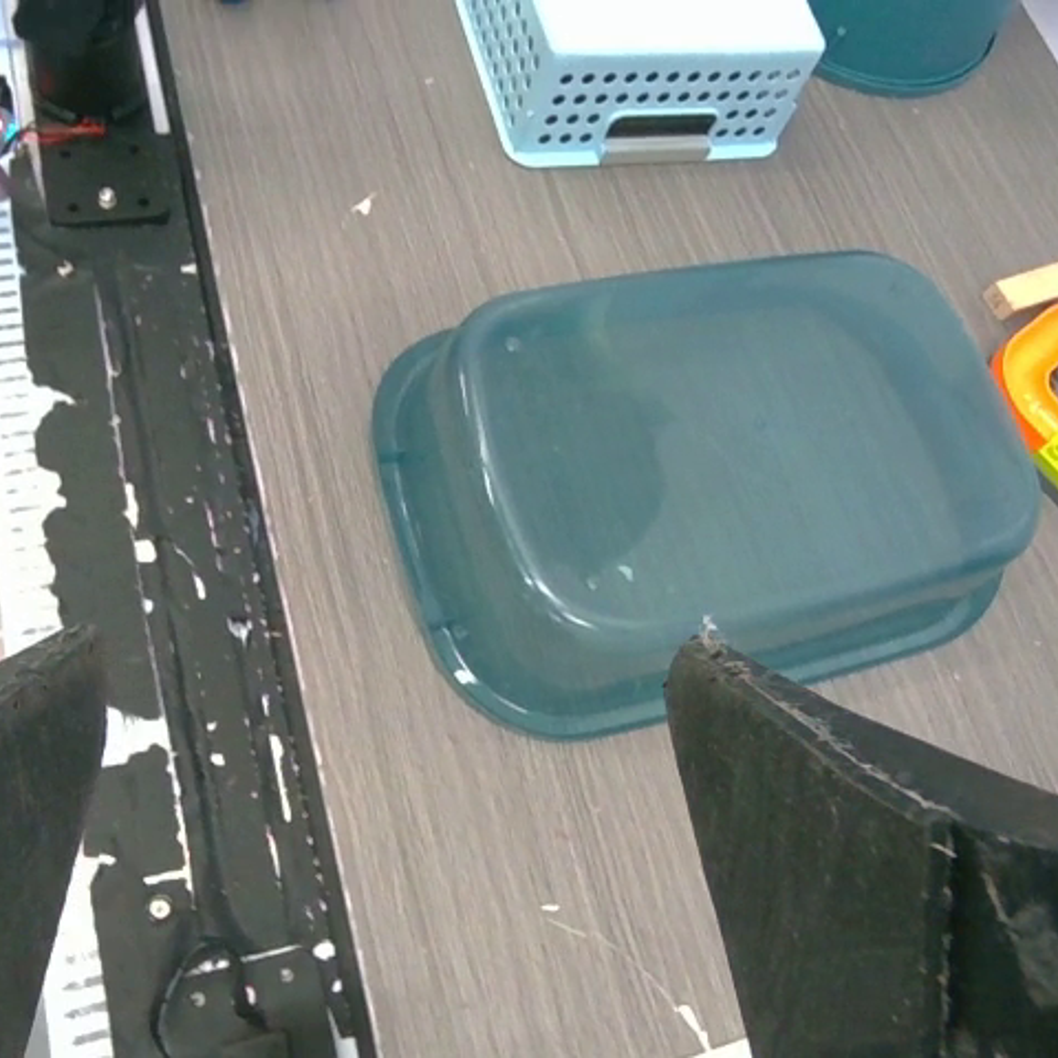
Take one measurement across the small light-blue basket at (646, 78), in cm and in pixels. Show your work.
True size ≈ 21.1 cm
Opposite edges: (483, 83), (803, 83)
Size in pixels = 803 - 483 = 320 px
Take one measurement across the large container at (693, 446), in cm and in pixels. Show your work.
True size ≈ 33.8 cm
Opposite edges: (401, 555), (999, 400)
Size in pixels = √((999 - 401)² + (555 - 400)²) = 618 px
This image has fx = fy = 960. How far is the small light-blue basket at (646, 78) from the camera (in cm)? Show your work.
Depth = focal length · true size / size in pixels = 960 · 21.1 / 320 = 63.3 cm
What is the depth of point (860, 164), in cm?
68.8
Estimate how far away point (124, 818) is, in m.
0.442
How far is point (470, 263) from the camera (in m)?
0.597
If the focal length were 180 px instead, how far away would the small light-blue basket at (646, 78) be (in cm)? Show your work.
Depth = focal length · true size / size in pixels = 180 · 21.1 / 320 = 11.9 cm
